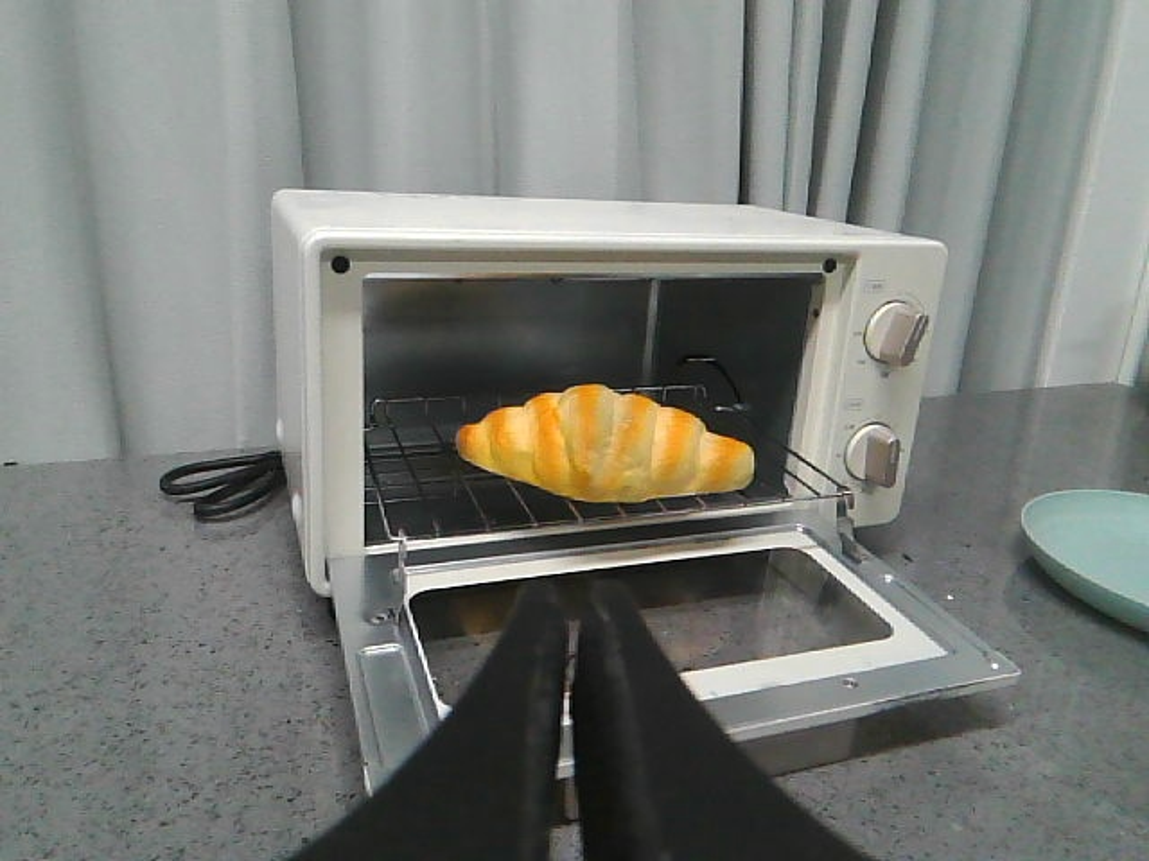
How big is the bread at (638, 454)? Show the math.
Actual size: about 14.2 cm
Endpoints: (488, 416), (747, 483)
Size in pixels = sqrt((747 - 488)^2 + (483 - 416)^2) = 268 px
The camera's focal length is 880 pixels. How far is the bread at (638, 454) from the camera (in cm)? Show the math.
Depth = focal length * actual size / size in pixels = 880 * 14.2 / 268 = 46.6 cm
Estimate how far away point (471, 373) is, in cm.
68.8
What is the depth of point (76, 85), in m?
0.613
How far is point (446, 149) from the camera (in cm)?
71.5
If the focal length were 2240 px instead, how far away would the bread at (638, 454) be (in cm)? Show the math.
Depth = focal length * actual size / size in pixels = 2240 * 14.2 / 268 = 118.7 cm
